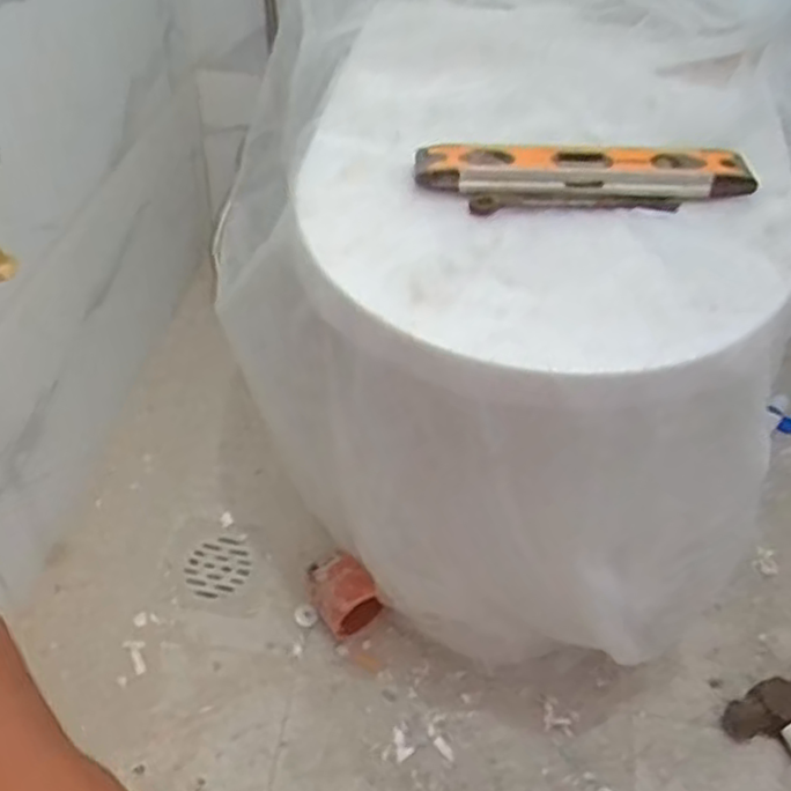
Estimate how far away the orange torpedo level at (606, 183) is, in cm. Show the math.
Edges: (413, 179), (756, 179)
Real span ≈ 22.7 cm
Span in pixels = 756 - 413 = 343 px
Focal length ≈ 830 px
Distance = focal length · real span / span in pixels = 830 · 22.7 / 343 = 54.9 cm
